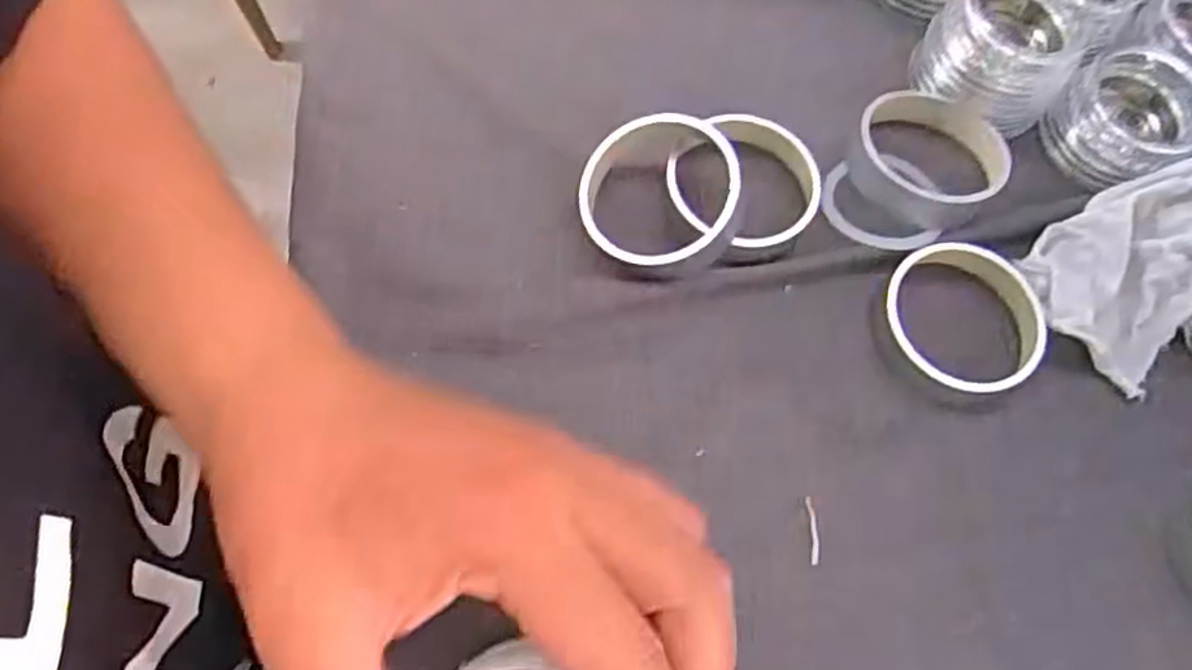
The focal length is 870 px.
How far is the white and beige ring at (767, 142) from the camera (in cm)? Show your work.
Opposite edges: (667, 181), (820, 181)
Physical size ~ 6.4 cm
Size in pixels = 820 - 667 = 153 px
Depth = focal length * physical size / size in pixels = 870 * 6.4 / 153 = 36.4 cm
